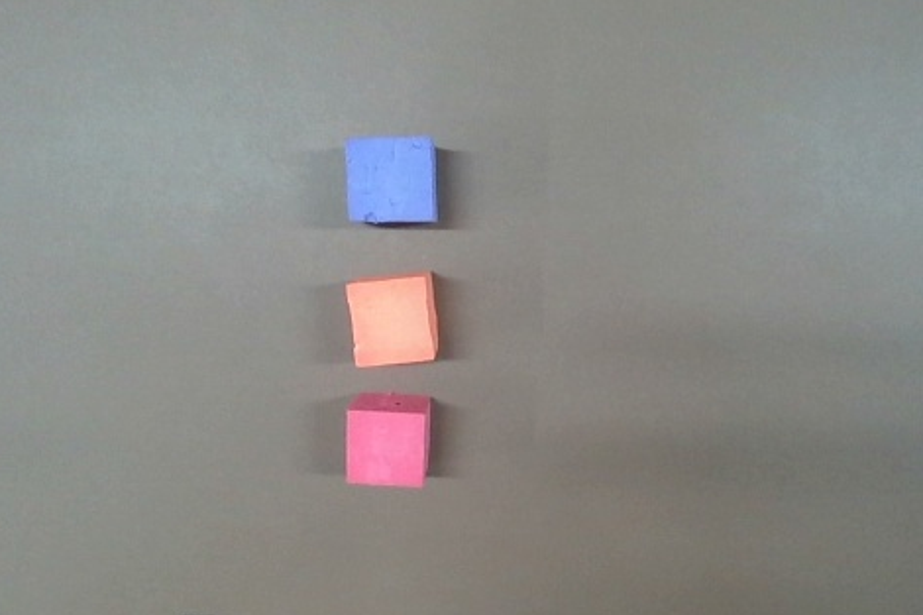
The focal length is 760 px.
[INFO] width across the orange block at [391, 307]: 0.061 m
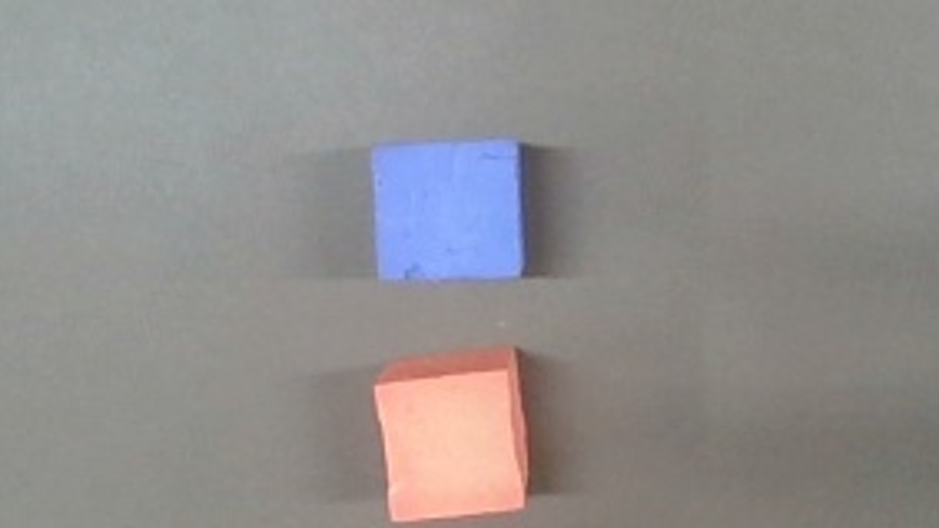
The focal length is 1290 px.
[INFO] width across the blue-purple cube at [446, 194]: 0.062 m
